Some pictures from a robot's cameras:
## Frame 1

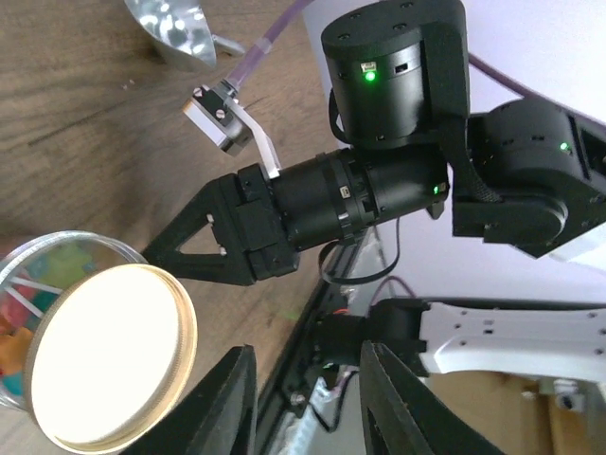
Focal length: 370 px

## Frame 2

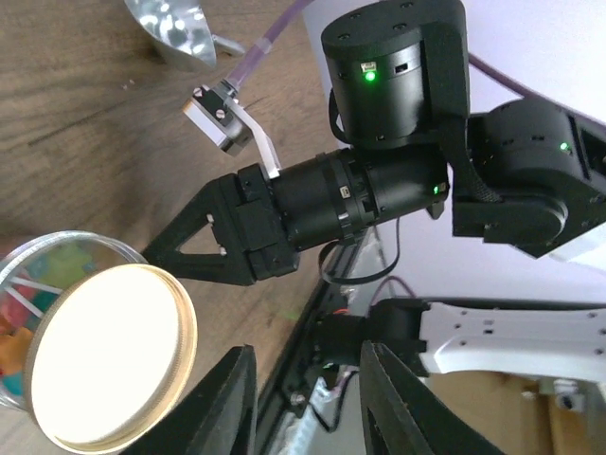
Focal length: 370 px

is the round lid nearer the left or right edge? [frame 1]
left
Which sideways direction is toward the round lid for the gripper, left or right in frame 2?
left
